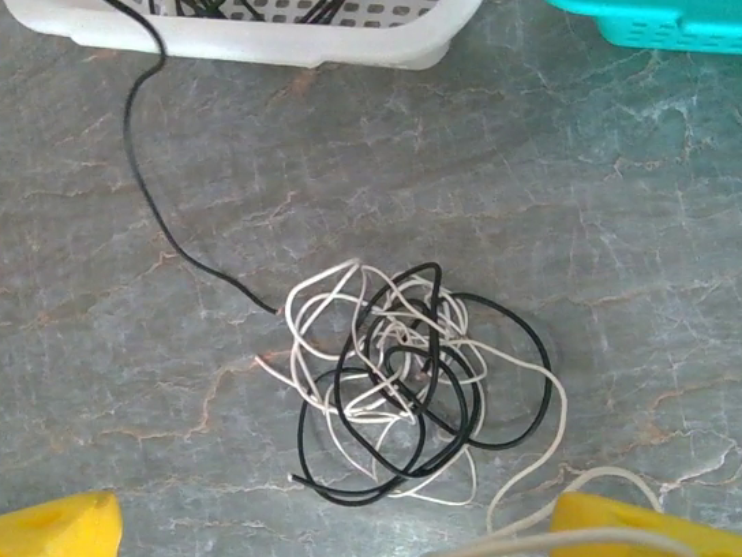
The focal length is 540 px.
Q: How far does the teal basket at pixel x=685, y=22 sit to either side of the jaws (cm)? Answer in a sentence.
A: In the left-right direction, the teal basket at pixel x=685, y=22 is displaced from the claw by 11.5cm right.
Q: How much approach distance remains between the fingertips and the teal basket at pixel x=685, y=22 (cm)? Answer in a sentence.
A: Ignoring sideways offset, the teal basket at pixel x=685, y=22 is ahead of the fingertips along the approach axis by 13.0cm.
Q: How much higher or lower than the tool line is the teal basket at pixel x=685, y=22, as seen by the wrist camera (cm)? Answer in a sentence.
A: The up/down move of the end effector in its own frame that lines it up with the teal basket at pixel x=685, y=22 is 8.4cm up.
